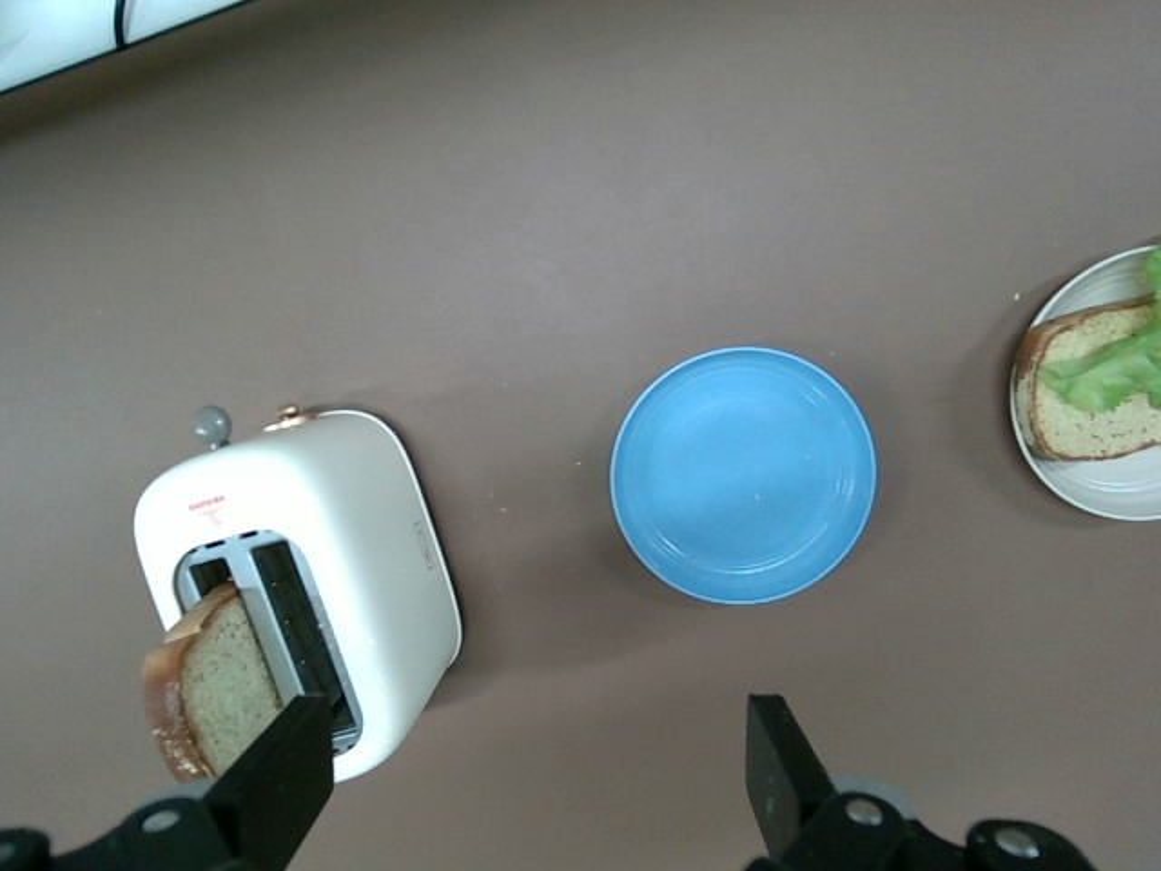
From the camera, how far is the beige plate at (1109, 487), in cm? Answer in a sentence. The camera depth at the beige plate at (1109, 487) is 52.7 cm.
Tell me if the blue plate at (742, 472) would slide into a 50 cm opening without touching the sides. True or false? true
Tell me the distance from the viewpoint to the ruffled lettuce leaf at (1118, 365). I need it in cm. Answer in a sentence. The z-distance from the camera to the ruffled lettuce leaf at (1118, 365) is 48.2 cm.
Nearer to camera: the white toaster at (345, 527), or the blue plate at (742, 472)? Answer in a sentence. In the depth comparison of the white toaster at (345, 527) and the blue plate at (742, 472), the closer one is the white toaster.
